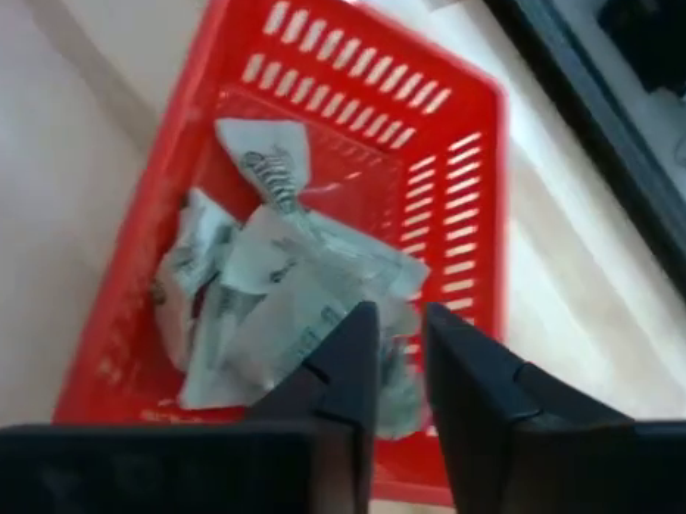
the red slotted basket @ (337, 175) left or right of hand: left
the red slotted basket @ (337, 175) offset above or below gripper aim (wrist camera) (centimeters; use signs: + is down): -1.1
TCP approach distance the red slotted basket @ (337, 175) (centimeters): 10.8
